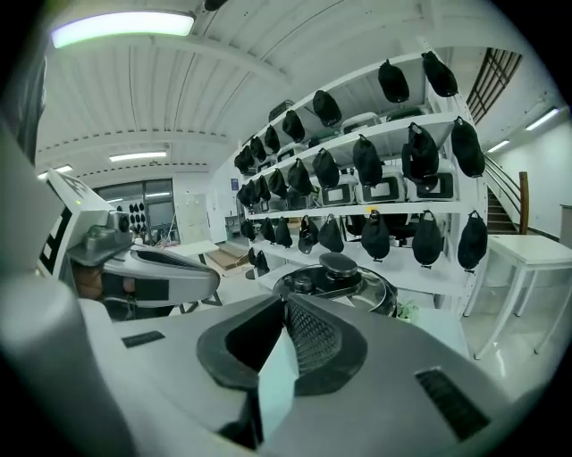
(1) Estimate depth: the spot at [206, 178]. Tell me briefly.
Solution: 402.8 centimeters from the camera.
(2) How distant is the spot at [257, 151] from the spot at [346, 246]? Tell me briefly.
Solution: About 124.3 centimeters, straight-line.
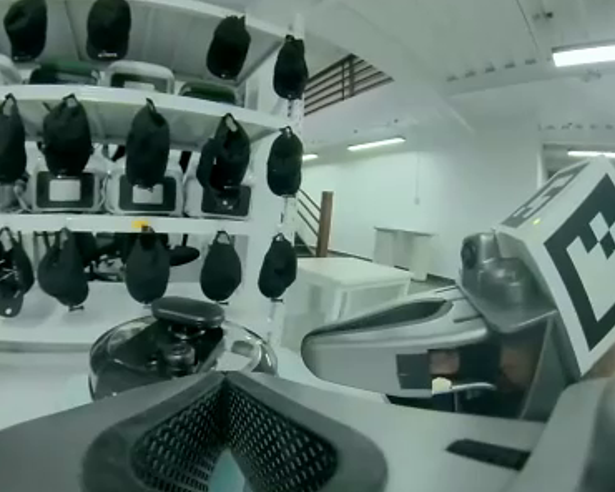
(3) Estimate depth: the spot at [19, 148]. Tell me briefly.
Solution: 37.3 centimeters from the camera.
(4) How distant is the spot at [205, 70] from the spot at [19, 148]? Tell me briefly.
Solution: About 107.9 centimeters, straight-line.
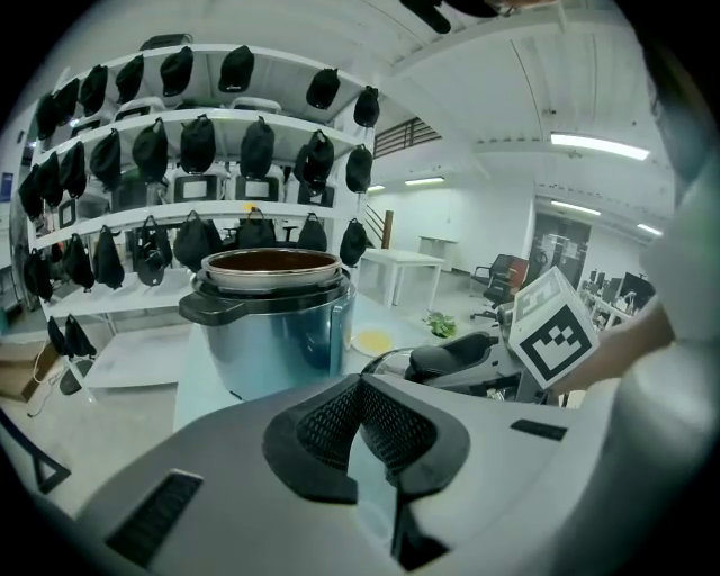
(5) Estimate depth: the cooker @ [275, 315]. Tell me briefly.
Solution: 16.8 centimeters from the camera.
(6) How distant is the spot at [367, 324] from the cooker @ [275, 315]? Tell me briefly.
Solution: About 36.7 centimeters, straight-line.
